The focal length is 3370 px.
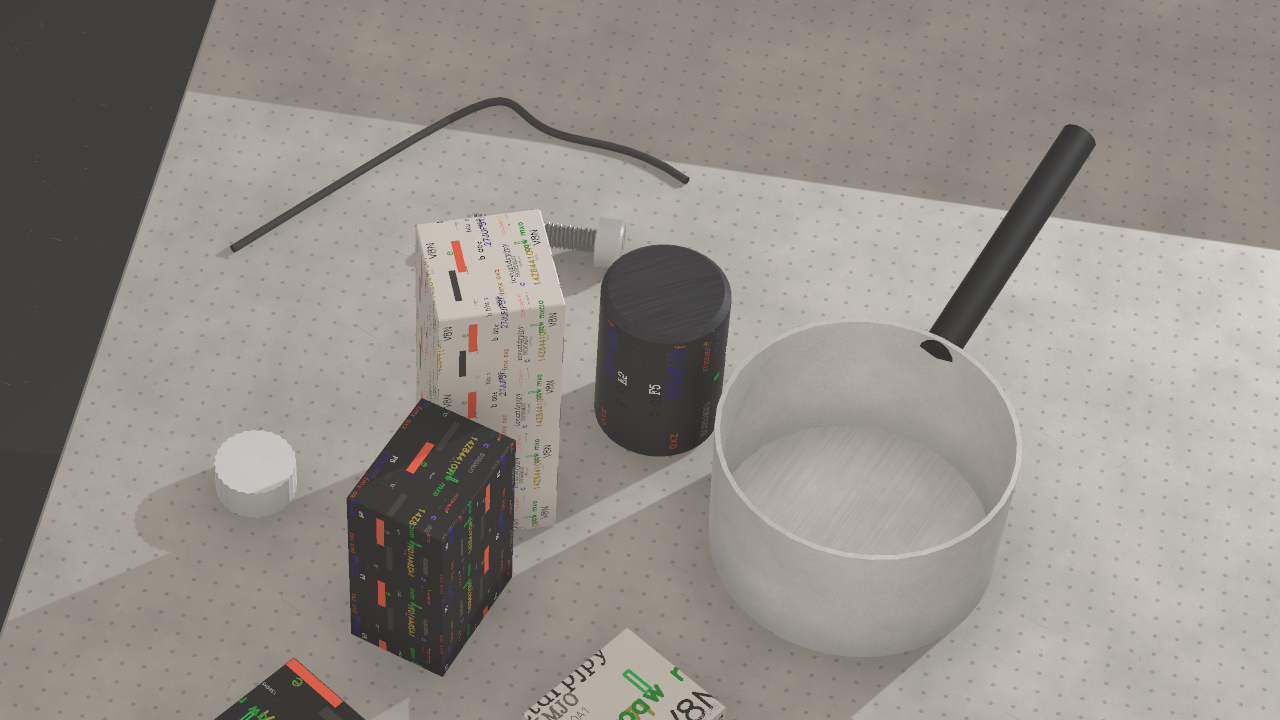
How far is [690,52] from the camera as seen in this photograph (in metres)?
2.17

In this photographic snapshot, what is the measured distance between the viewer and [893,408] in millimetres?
1955

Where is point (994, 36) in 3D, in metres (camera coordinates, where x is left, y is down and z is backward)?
(-0.231, -0.211, -2.191)

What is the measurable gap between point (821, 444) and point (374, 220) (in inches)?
12.49

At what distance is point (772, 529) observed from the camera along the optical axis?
71.27 inches

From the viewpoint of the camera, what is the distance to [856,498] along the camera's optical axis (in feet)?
6.36

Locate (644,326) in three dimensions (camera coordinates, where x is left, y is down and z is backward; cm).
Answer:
(-0.3, -1.9, -187.5)

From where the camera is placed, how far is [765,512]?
6.329ft

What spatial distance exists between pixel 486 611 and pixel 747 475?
17.9cm

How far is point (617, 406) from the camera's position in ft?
6.33

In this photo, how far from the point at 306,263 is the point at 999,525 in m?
0.47

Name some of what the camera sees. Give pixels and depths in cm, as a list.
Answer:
- box [431,536]: 175.6 cm

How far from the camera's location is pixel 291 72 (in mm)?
2141

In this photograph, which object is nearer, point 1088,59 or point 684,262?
point 684,262

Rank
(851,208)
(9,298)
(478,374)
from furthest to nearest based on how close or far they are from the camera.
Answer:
(9,298), (851,208), (478,374)

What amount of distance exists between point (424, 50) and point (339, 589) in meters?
0.43

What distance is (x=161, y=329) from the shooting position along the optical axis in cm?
200.0

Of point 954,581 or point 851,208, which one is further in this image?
point 851,208
